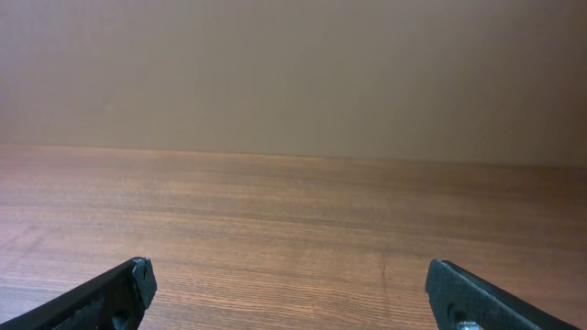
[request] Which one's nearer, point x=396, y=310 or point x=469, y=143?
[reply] point x=396, y=310
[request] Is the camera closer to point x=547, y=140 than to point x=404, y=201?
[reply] no
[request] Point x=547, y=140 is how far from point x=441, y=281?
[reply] roughly 26.1 inches
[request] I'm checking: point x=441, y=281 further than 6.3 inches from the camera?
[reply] no
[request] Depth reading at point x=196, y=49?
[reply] roughly 22.0 inches
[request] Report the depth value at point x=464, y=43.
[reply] roughly 20.1 inches
